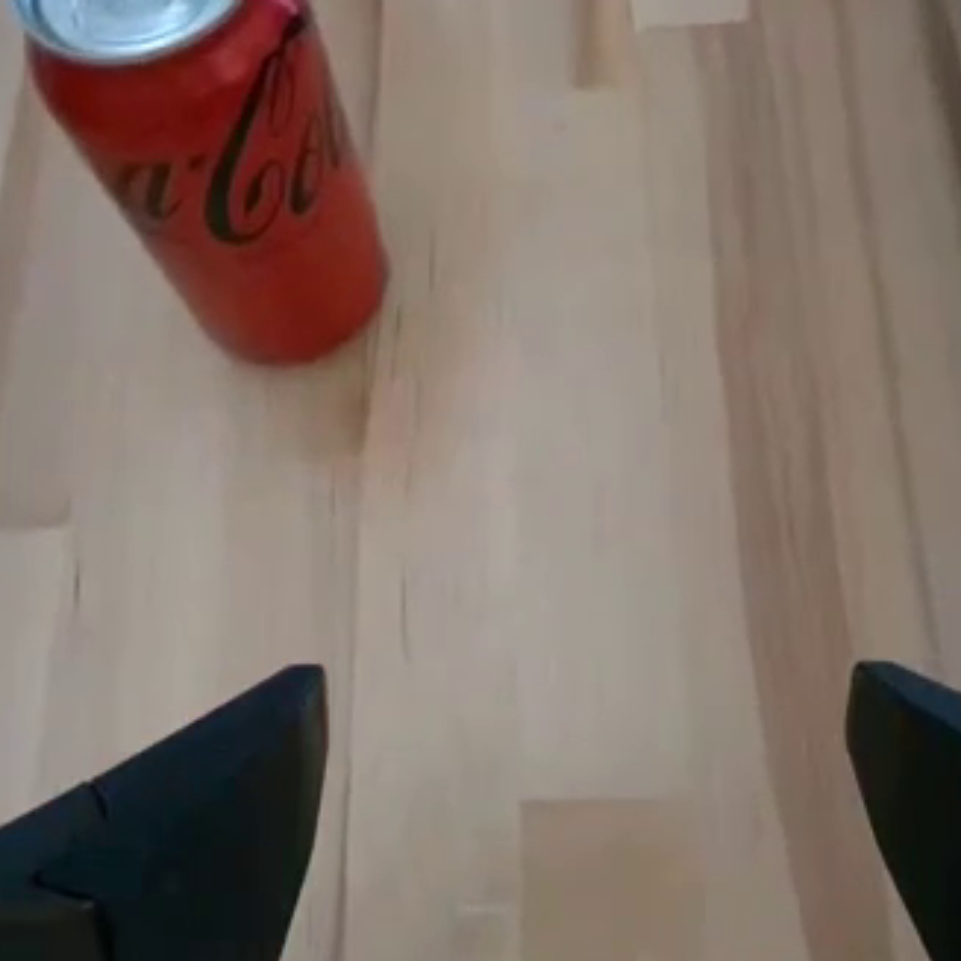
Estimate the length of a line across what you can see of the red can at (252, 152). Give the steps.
Physical span: about 6.0 cm
Opposite edges: (111, 196), (344, 124)
Span in pixels = sqrt((344 - 111)^2 + (196 - 124)^2) = 244 px
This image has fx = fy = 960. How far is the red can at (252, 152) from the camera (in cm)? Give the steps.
Depth = focal length * physical span / span in pixels = 960 * 6.0 / 244 = 23.6 cm
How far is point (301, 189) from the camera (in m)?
0.239
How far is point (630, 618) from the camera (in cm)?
27.0
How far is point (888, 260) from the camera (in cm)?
30.3
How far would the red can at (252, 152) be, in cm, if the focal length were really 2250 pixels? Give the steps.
Depth = focal length * physical span / span in pixels = 2250 * 6.0 / 244 = 55.3 cm
